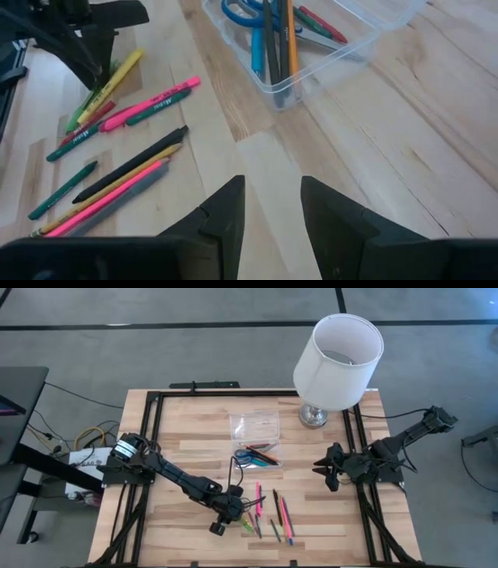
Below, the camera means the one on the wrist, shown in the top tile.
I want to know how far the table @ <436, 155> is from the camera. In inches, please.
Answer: That's 7.8 in.
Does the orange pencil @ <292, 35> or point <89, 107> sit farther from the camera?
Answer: It's point <89, 107>.
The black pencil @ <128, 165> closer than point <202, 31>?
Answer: Yes.
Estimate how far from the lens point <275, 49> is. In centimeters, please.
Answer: About 28.9 cm.
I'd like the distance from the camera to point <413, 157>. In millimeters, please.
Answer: Point <413, 157> sits about 202 mm away.
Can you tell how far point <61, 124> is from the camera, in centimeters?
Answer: Approximately 34.9 cm.
